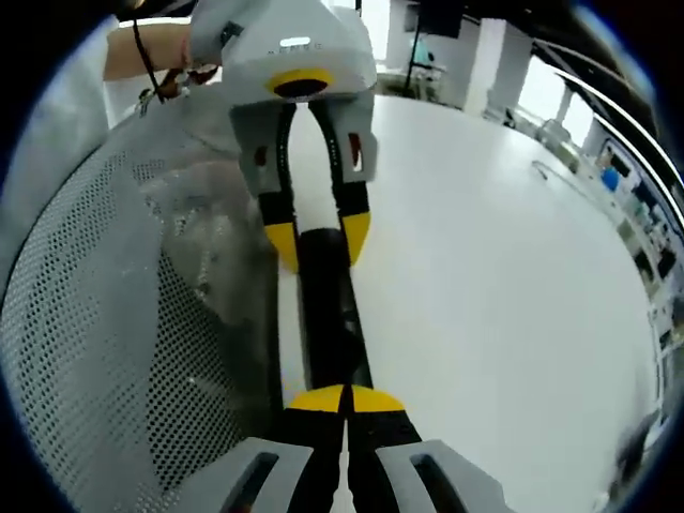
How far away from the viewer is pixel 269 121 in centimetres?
11.8

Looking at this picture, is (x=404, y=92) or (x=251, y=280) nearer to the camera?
(x=251, y=280)

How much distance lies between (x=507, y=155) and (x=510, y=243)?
0.394 meters

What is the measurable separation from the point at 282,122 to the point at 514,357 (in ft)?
0.843

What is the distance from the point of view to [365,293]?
0.179 metres

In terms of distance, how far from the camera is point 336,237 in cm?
19.6

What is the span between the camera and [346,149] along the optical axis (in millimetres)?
137

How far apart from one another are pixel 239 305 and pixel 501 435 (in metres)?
0.244

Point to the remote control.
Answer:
(327, 311)

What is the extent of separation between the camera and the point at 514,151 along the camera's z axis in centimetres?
47.5

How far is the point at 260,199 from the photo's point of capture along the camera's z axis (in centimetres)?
14.5

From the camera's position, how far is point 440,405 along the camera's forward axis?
0.408ft

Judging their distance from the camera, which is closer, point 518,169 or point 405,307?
point 405,307

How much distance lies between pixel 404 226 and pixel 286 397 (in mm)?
191

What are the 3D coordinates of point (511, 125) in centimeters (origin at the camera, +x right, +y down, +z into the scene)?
(206.1, -168.3, 187.0)

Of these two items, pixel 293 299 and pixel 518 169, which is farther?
pixel 518 169

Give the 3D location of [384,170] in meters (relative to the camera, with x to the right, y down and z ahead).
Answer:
(0.059, -0.120, 0.296)

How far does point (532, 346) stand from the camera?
0.147m
